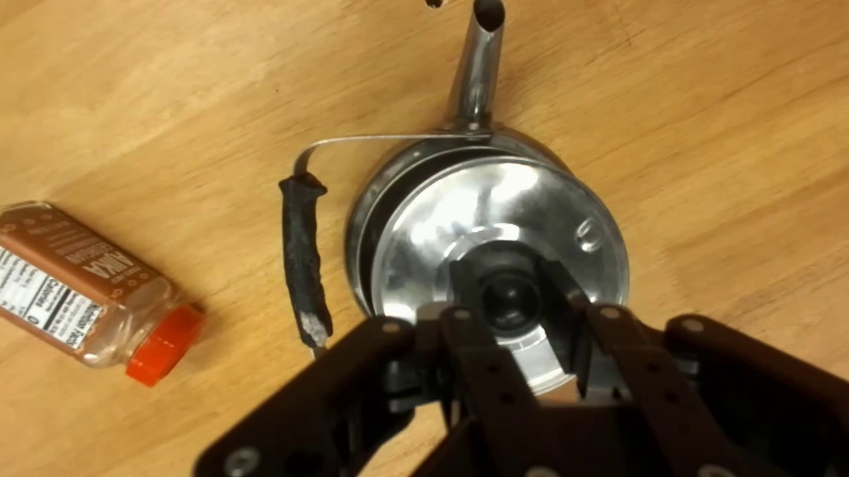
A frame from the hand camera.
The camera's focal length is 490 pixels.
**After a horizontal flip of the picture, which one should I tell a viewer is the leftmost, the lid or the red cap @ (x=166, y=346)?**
The lid.

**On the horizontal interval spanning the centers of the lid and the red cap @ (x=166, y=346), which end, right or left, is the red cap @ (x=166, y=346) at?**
Left.

